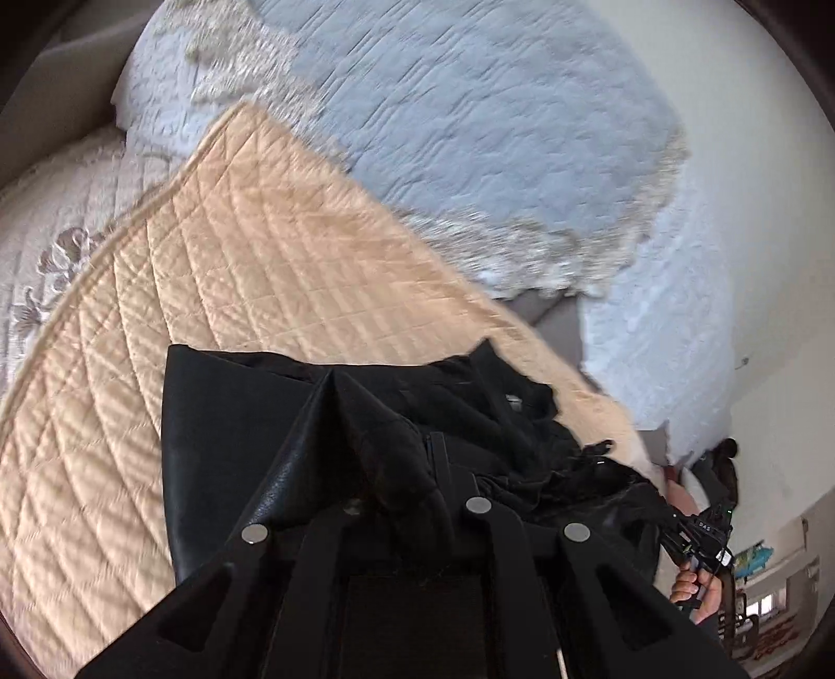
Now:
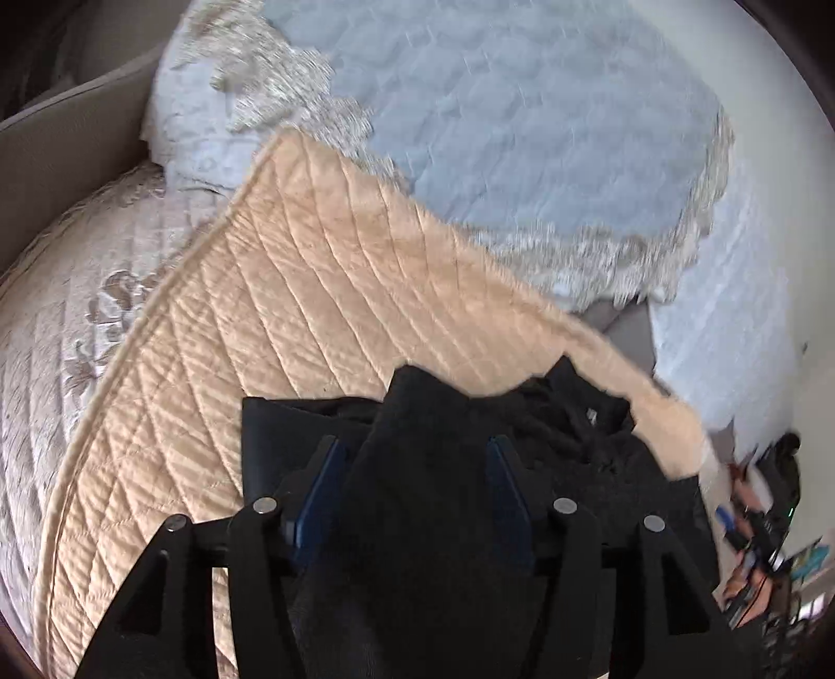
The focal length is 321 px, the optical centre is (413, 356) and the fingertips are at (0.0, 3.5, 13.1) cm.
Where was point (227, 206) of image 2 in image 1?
[178, 171]
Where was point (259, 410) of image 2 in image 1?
[183, 358]
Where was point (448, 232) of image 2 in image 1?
[380, 213]
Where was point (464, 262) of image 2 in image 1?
[394, 243]
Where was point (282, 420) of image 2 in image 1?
[204, 368]
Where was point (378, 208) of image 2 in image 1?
[316, 184]
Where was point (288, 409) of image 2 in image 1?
[212, 358]
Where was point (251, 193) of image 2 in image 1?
[201, 160]
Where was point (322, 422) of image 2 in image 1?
[244, 373]
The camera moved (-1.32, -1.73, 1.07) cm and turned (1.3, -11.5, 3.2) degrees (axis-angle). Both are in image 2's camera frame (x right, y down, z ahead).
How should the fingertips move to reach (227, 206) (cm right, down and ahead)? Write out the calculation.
In image 1: (178, 171)
Lens distortion: too large to triangulate
Estimated depth ≈ 20.9 cm
Right of the camera ≈ -15.2 cm
Down from the camera ≈ -12.3 cm
Offset = (right, down, depth) − fingertips = (-15.2, -12.3, 20.9) − (0.0, 3.5, 13.1) = (-15.2, -15.8, 7.8) cm
Would the fingertips close on that exact spot? no
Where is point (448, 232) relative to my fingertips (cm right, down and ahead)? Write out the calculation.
In image 1: (380, 213)
Lens distortion: too large to triangulate
Estimated depth ≈ 27.5 cm
Right of the camera ≈ 3.1 cm
Down from the camera ≈ -11.2 cm
Offset = (right, down, depth) − fingertips = (3.1, -11.2, 27.5) − (0.0, 3.5, 13.1) = (3.1, -14.7, 14.4) cm
Would the fingertips close on that exact spot? no
